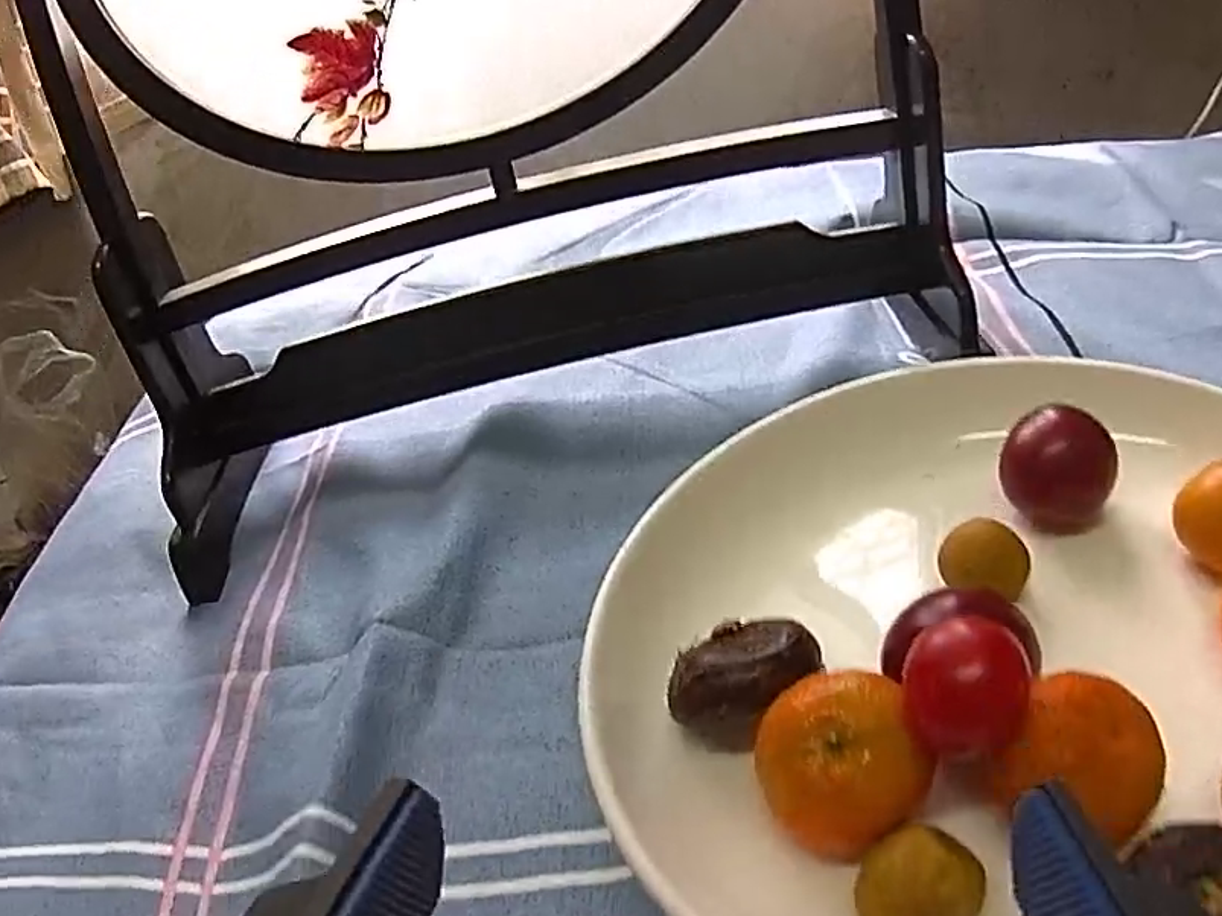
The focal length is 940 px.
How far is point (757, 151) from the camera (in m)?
0.352
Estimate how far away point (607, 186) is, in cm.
35.2
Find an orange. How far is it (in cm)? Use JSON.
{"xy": [843, 775], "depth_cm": 20.1}
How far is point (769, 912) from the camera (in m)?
0.201
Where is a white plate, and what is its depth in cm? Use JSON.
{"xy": [817, 513], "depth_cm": 31.0}
